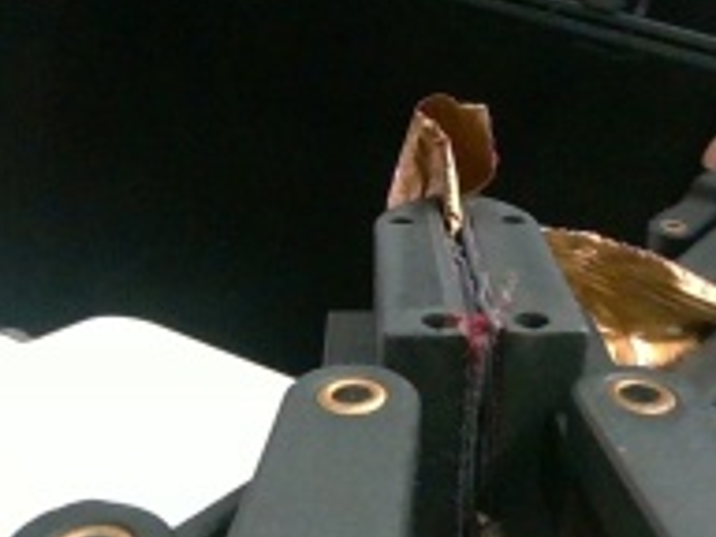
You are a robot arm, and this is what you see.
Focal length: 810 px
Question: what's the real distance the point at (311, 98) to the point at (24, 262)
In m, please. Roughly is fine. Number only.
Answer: 0.6

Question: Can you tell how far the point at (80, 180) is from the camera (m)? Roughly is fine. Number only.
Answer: 1.3

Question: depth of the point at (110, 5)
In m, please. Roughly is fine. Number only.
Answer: 1.2

